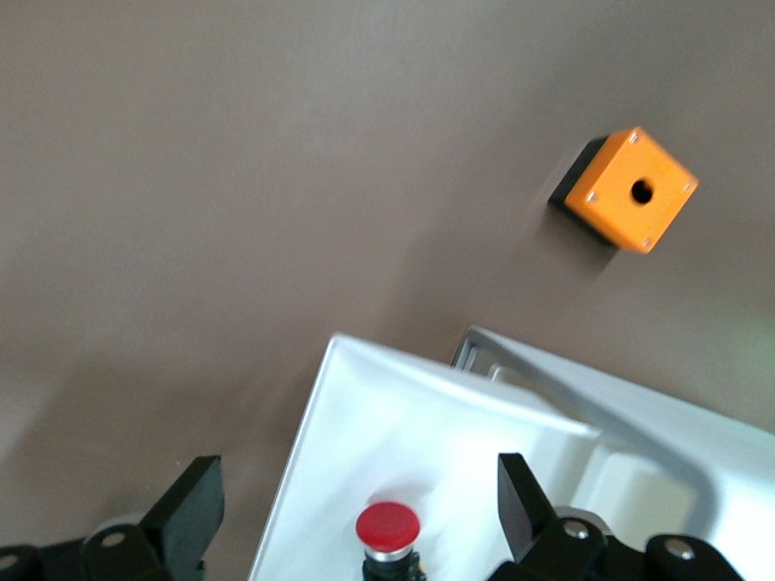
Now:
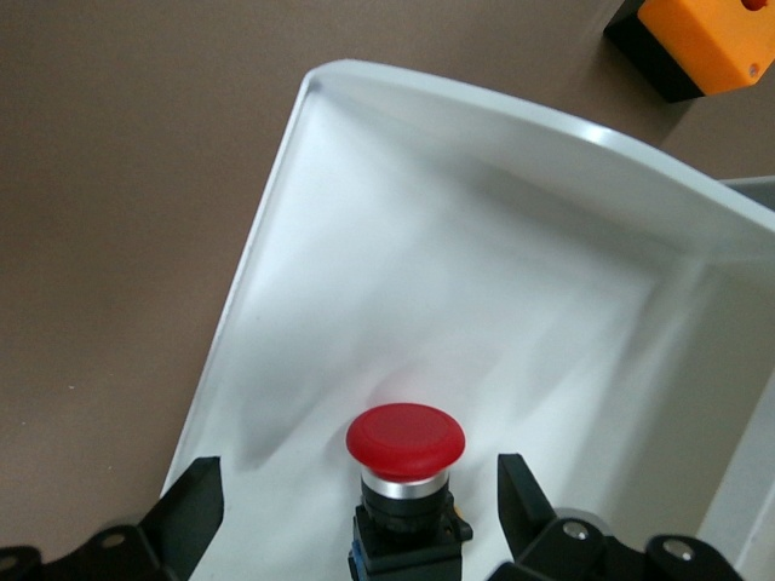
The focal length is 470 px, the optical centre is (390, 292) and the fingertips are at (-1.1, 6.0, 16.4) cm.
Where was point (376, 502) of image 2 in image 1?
[372, 563]
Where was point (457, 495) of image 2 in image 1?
[423, 554]
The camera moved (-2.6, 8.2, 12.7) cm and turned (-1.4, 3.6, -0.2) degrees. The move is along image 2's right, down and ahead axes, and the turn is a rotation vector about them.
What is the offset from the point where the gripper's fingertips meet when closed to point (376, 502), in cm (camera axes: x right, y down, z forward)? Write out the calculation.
Same point in image 1: (372, 563)
Lens distortion: too large to triangulate
Depth ≈ 15.3 cm
Right of the camera = (x - centre x) * depth / focal length = (376 - 390) * 15.3 / 470 = -0.5 cm
Down from the camera = (y - centre y) * depth / focal length = (502 - 292) * 15.3 / 470 = 6.8 cm
Offset = (right, down, depth) - fingertips = (-0.5, 6.8, 15.3) - (-1.1, 6.0, 16.4) = (0.6, 0.8, -1.1) cm
Would the fingertips close on that exact spot? yes
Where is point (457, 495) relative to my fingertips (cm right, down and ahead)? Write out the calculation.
Same point in image 1: (423, 554)
Lens distortion: small
With the camera's turn undone = (423, 554) rotated by (1.4, -3.6, 0.2) degrees = (392, 539)
Shift in x = 392 - 457 = -65 px
Pixels from centre = 392 - 390 = 2 px
Depth = (focal length * move right - pixels from centre * move ahead) / shift = (470 * (-2.6) - 2 * 12.7) / (-65) = (-1222 - 25.4) / (-65) = -1247.4 / (-65) = 19.2 cm
Right of the camera = (x - centre x) * depth / focal length = (457 - 390) * 19.2 / 470 = 2.7 cm
Down from the camera = (y - centre y) * depth / focal length = (495 - 292) * 19.2 / 470 = 8.3 cm
Offset = (right, down, depth) - fingertips = (2.7, 8.3, 19.2) - (-1.1, 6.0, 16.4) = (3.8, 2.3, 2.8) cm
Would the fingertips close on that exact spot? no
